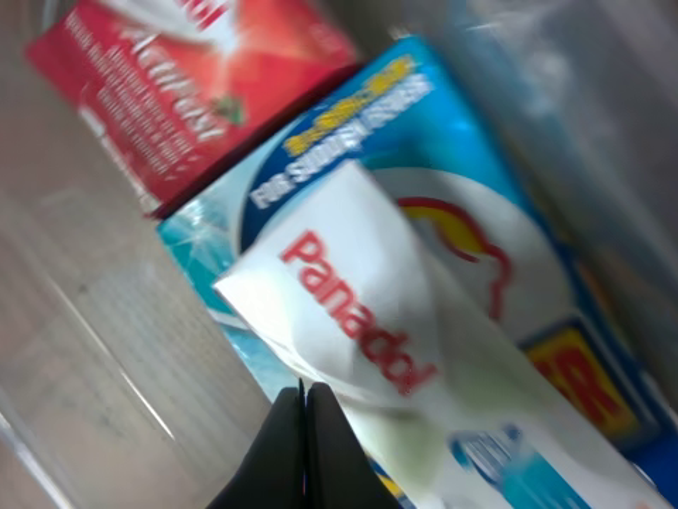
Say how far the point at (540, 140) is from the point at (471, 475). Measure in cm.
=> 10.8 cm
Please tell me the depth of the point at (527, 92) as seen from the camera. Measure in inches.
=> 6.1 in
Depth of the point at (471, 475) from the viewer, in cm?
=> 11.7 cm
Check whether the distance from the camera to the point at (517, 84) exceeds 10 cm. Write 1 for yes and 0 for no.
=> 1
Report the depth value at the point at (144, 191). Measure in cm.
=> 13.7 cm
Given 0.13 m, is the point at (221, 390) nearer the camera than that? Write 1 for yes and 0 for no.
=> 0
